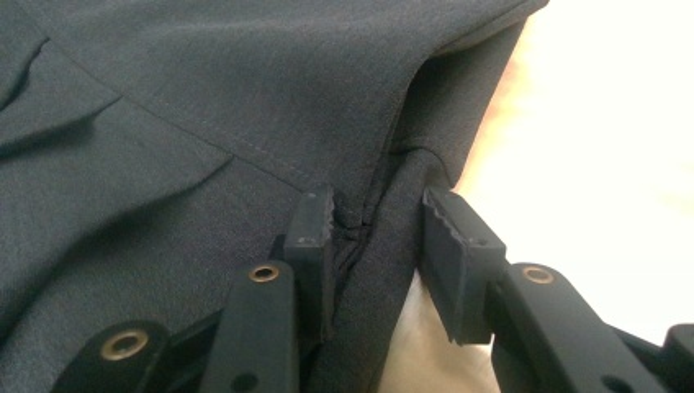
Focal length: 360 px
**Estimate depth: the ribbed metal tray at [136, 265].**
not found

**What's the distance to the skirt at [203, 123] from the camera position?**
6.7 in

